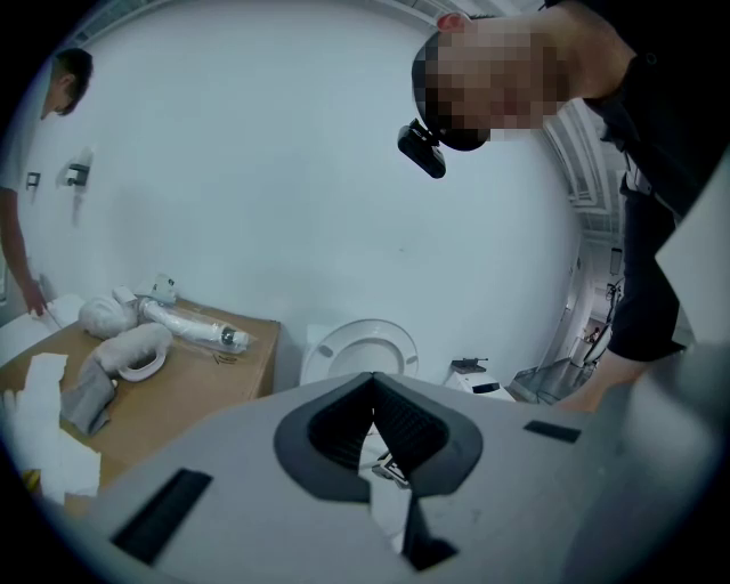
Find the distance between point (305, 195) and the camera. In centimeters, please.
51.1 cm
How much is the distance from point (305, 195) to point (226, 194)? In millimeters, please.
270 mm
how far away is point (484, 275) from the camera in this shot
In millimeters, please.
824 mm
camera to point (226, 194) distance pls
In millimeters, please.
430 mm
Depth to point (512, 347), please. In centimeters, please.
113.8 cm
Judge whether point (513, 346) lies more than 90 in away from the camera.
No
